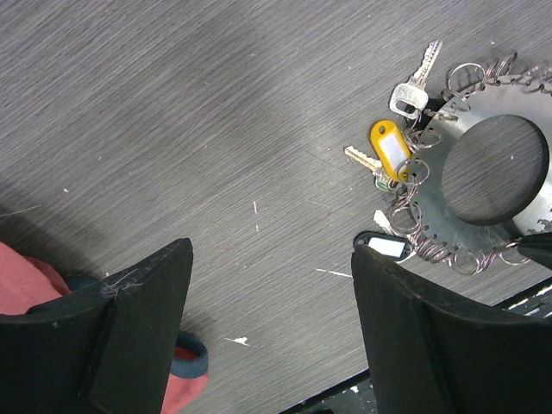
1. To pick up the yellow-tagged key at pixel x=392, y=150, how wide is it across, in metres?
0.022 metres
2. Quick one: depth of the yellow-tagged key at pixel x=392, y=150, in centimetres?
24.5 centimetres
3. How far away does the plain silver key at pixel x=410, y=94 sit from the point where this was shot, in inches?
9.2 inches
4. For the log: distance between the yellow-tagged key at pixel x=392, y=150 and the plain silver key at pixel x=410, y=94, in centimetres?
4.0 centimetres
